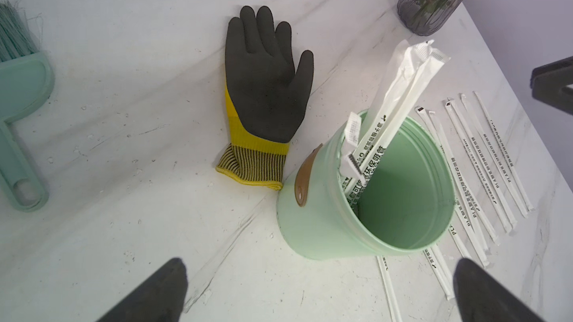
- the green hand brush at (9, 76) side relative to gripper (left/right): left
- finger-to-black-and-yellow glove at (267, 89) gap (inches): 10.8
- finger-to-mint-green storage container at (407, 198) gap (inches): 7.0
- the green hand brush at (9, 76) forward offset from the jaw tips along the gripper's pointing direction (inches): 7.0
